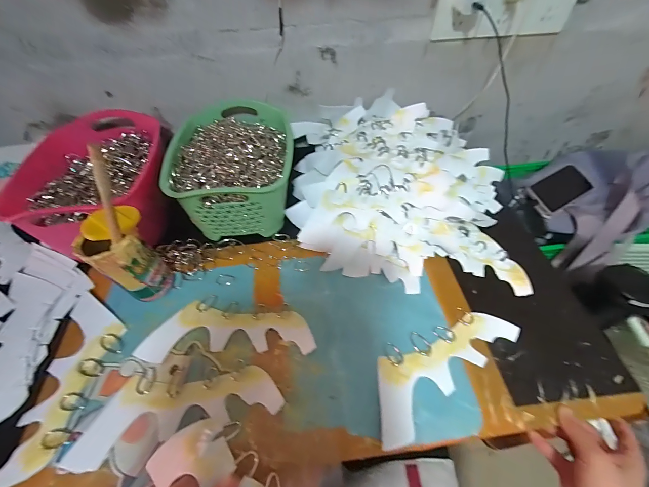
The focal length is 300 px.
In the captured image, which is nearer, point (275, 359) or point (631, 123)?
point (275, 359)

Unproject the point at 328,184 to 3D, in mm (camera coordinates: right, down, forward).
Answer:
(7, -102, 512)

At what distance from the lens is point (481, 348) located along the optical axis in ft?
1.30

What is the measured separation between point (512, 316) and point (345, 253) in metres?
0.26

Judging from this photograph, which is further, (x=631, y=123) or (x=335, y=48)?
(x=631, y=123)

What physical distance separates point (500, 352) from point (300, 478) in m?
0.29

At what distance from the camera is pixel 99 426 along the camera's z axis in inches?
13.39

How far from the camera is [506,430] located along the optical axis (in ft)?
1.13

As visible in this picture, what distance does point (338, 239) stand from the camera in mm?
473

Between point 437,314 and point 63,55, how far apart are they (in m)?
0.74

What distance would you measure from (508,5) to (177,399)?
811 millimetres

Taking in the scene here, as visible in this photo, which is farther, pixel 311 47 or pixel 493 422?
pixel 311 47

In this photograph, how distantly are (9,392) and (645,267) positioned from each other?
117.5cm

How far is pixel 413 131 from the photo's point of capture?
0.55 meters

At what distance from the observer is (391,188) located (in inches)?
19.21

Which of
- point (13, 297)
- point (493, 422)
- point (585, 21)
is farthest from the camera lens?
point (585, 21)

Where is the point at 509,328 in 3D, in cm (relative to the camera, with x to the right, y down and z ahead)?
(25.6, 11.7, 40.9)

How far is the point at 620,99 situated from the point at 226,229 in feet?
3.15

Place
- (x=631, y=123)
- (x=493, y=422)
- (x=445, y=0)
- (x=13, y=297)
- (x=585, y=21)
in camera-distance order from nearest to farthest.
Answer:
1. (x=493, y=422)
2. (x=13, y=297)
3. (x=445, y=0)
4. (x=585, y=21)
5. (x=631, y=123)

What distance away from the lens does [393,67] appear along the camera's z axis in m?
0.58

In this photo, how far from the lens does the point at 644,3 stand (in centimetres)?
55.8

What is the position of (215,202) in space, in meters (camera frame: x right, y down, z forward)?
(-0.160, -0.060, 0.434)

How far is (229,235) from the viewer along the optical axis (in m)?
0.51
